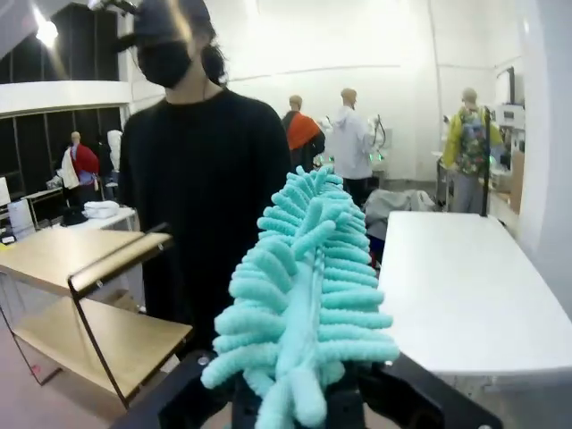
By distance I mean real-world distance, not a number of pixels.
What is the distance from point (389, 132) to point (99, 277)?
4936 millimetres

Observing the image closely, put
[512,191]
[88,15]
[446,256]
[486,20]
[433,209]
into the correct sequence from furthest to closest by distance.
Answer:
1. [88,15]
2. [486,20]
3. [433,209]
4. [512,191]
5. [446,256]

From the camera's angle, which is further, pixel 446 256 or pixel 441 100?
pixel 441 100

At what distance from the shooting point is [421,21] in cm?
460.9

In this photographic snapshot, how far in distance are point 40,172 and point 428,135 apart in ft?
24.270

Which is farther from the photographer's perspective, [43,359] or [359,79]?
[359,79]

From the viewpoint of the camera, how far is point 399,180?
219.22 inches

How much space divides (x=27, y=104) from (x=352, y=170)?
573.6 centimetres

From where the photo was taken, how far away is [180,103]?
62.2cm

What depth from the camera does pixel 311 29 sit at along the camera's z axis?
484.6cm

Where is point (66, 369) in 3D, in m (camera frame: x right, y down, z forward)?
(-0.382, 0.256, 0.424)

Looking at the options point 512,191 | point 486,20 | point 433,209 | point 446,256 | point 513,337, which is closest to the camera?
point 513,337

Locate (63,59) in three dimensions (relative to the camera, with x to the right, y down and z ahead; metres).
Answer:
(-4.354, -3.190, 4.629)

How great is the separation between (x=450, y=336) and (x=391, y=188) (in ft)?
17.107

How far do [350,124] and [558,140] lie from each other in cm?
202.4

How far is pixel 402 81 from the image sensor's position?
5.021m

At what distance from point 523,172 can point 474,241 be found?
589mm

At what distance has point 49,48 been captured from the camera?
4.275 m

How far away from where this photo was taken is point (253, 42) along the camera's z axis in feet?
16.436

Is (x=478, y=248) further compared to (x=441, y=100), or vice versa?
(x=441, y=100)

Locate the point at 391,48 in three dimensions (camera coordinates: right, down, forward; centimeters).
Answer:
(184.0, -303.0, 484.8)

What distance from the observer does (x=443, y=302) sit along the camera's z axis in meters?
0.806

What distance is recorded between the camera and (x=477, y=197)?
278.5cm
